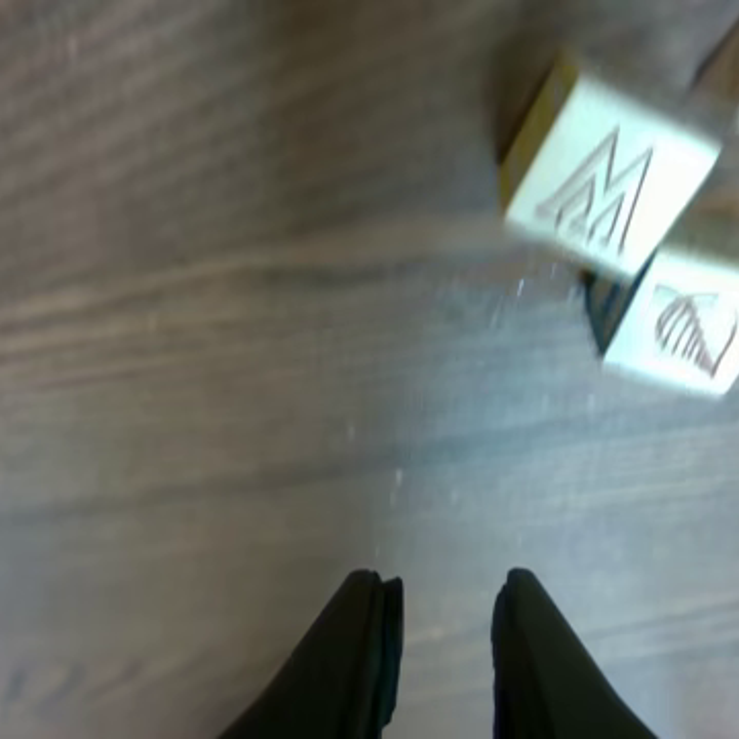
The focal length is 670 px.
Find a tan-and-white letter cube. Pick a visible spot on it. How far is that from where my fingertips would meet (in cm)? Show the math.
Where the fingertips would meet: pixel (418, 607), depth ≈ 9.5 cm
Tan-and-white letter cube: pixel (608, 165), depth ≈ 12.5 cm
Forward = object depth - fingertip depth = 12.5 - 9.5 = 3.0 cm
Right of the fingertips ≈ 3.5 cm
Down from the fingertips ≈ -7.3 cm
Distance = √(forward² + right² + down²) = √(3.0² + 3.5² + (-7.3)²) = 8.6 cm
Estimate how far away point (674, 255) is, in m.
0.135
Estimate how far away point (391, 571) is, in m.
0.241
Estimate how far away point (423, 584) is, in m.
0.243
